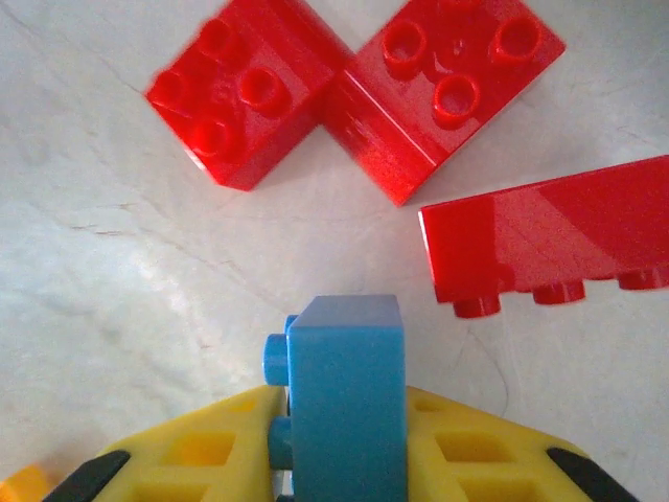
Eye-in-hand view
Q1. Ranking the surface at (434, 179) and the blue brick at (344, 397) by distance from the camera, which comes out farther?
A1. That's the surface at (434, 179).

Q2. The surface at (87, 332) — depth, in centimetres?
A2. Estimated at 13.1cm.

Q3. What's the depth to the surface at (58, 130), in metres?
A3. About 0.130m.

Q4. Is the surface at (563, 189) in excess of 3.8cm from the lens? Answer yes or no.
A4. yes

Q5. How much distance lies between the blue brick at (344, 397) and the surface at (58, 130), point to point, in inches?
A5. ~5.0in

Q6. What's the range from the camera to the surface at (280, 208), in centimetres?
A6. About 11.7cm from the camera.

